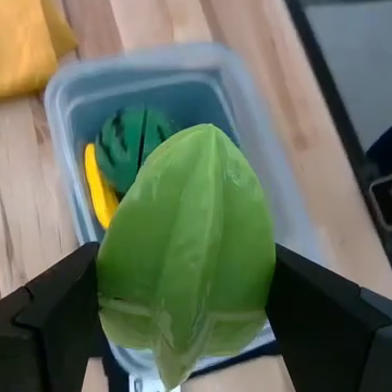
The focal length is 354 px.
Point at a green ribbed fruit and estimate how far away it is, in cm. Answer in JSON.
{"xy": [187, 245], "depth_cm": 8.6}
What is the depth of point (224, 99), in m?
0.234
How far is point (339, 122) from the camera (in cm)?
33.9
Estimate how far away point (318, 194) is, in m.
0.314
